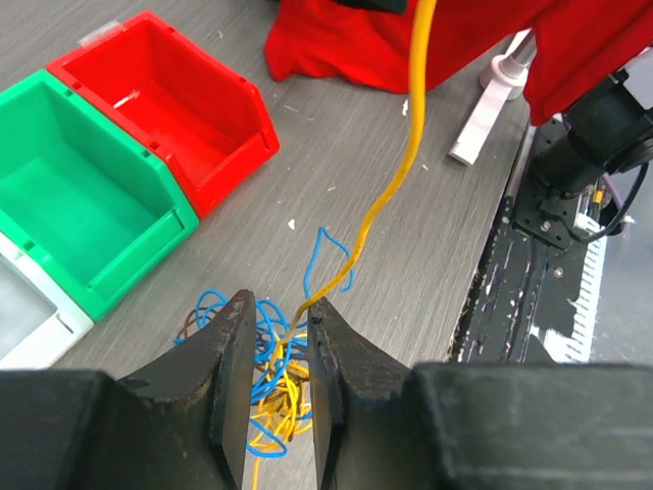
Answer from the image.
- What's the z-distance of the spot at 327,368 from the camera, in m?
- 0.090m.
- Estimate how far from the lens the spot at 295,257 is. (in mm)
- 429mm.
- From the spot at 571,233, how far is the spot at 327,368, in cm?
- 51.5cm.
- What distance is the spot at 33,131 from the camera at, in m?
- 0.372m.
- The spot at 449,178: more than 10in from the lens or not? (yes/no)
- Yes.
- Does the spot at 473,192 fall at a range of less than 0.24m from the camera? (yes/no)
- No.
